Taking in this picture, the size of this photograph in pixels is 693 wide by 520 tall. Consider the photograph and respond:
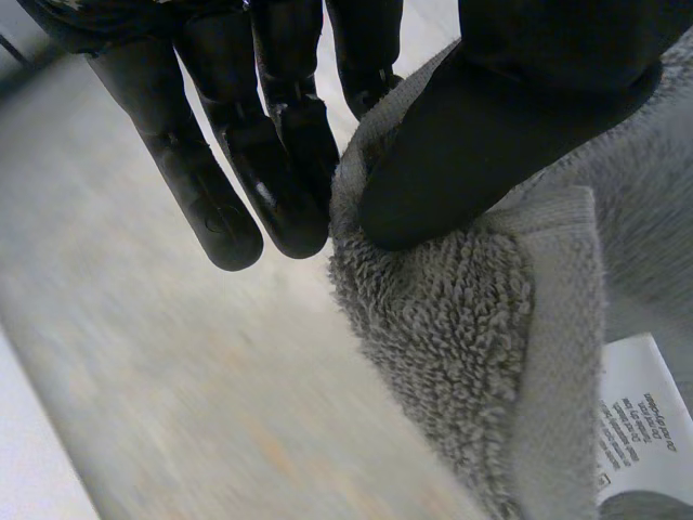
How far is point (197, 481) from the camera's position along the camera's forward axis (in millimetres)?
555

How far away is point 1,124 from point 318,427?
1053 mm

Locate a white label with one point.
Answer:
[644,416]

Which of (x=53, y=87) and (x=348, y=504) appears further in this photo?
(x=53, y=87)

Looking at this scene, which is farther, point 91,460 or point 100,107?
point 100,107

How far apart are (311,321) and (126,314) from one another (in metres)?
0.314

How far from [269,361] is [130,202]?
1.404 ft

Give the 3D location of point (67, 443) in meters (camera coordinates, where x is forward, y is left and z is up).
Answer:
(0.616, 0.409, -0.264)

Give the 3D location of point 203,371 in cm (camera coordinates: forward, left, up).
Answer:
(62.2, 21.2, -15.8)

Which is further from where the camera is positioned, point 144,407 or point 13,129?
point 13,129

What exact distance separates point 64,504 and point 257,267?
1.375 ft

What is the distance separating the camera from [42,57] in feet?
3.593

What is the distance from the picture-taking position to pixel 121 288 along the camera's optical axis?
0.712 m

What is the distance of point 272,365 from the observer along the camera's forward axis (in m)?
0.606

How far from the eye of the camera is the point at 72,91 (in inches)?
39.44

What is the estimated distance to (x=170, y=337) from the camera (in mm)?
657

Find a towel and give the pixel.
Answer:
[466,326]

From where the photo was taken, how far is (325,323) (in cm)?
61.8

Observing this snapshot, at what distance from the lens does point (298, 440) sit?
0.552 meters
